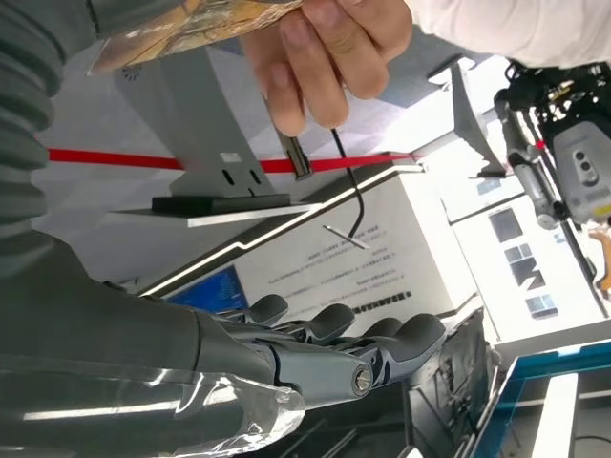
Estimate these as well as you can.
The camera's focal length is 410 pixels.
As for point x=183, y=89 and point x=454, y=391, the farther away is point x=454, y=391.
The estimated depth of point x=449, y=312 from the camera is 523 centimeters.
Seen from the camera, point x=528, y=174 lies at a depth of 168 centimeters.
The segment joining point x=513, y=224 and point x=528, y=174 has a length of 406 centimeters.
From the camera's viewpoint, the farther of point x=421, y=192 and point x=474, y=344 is point x=421, y=192.
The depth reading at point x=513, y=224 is 531 centimeters.
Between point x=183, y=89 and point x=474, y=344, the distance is 299 centimeters.
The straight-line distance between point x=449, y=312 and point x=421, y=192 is 168 centimeters.
